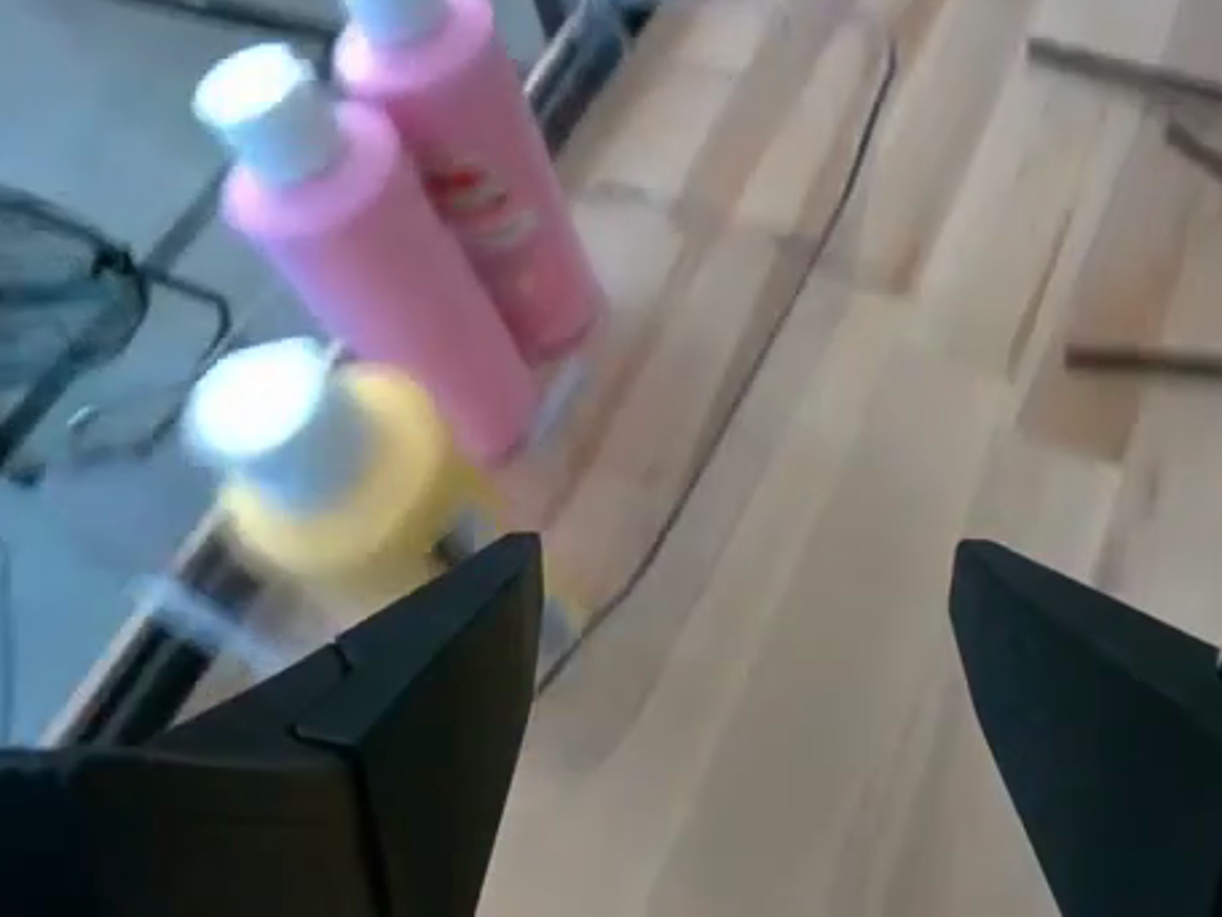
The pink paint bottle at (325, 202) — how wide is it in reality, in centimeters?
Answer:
4.6 cm
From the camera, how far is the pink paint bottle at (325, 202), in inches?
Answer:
8.8 in
